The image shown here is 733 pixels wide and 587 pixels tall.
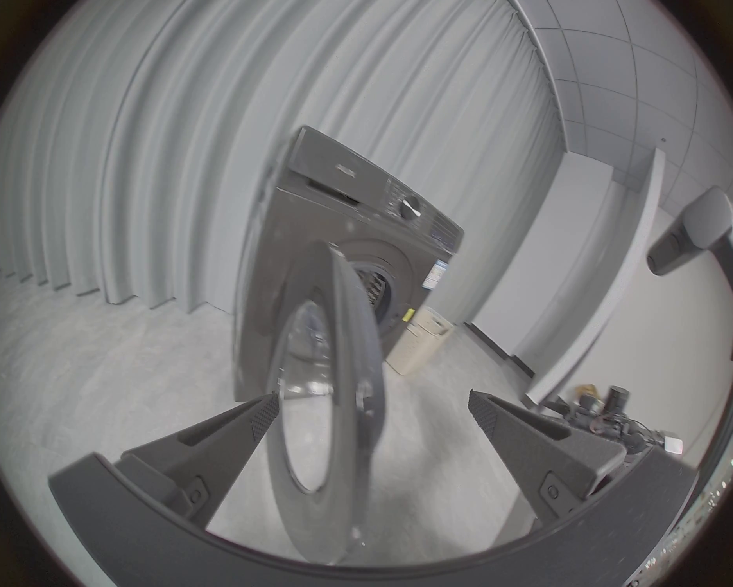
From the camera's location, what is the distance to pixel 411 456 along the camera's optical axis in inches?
28.12

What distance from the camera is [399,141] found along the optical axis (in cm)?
85.4

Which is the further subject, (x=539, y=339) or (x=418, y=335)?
(x=539, y=339)

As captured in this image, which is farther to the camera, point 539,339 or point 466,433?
point 539,339

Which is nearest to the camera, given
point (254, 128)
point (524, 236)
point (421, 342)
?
point (254, 128)

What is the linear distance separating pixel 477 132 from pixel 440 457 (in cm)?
187.7

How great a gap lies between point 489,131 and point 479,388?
76.08 inches

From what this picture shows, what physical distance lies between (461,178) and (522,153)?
934 millimetres

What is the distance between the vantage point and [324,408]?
0.766 m

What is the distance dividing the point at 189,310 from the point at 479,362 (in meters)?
2.359

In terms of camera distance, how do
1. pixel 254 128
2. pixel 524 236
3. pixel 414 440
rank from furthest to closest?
pixel 524 236
pixel 414 440
pixel 254 128

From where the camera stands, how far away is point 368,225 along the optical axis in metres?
0.462

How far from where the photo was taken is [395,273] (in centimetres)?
61.0

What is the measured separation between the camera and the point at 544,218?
6.570 feet

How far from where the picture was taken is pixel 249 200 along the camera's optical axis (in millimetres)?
709

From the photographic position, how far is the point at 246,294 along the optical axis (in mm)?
422

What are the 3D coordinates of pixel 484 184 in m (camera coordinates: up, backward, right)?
(0.833, -1.300, 0.905)

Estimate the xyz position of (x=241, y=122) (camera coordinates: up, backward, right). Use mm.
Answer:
(648, -550, -477)

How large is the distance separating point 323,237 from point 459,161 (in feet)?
3.909

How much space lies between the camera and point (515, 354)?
7.676ft

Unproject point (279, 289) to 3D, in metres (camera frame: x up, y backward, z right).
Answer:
(0.010, -0.452, -0.202)

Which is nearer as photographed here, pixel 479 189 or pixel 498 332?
pixel 479 189

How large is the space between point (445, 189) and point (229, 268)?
1.311 meters
